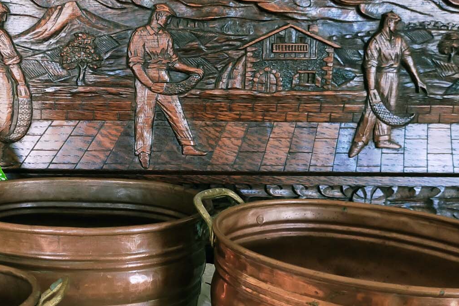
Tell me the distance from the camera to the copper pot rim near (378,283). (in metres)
approximately 0.680 m
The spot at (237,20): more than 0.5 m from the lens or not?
yes
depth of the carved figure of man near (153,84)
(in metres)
approximately 1.066 m
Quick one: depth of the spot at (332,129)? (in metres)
approximately 1.086 m
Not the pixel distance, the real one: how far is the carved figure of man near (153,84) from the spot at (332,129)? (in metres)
approximately 0.233 m
